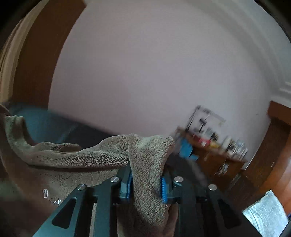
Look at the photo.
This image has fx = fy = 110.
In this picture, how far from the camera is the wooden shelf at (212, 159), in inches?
It's roughly 62.8 in from the lens.
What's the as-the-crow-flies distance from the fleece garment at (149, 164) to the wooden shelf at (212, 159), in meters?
I'd say 1.940 m.
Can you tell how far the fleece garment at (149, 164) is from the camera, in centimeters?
9.4 cm, roughly.
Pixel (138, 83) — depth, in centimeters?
Pixel (138, 83) sits about 138.1 cm away.
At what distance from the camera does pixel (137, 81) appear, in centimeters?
Somewhere near 137.1 cm.
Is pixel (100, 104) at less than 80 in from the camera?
Yes.
